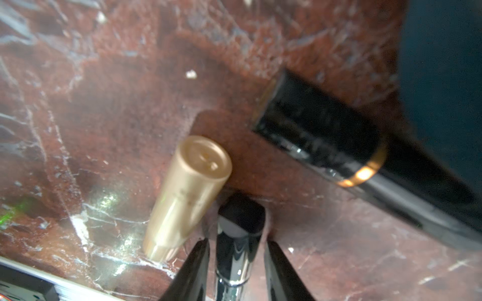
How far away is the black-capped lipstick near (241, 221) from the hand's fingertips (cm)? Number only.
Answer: 3.4
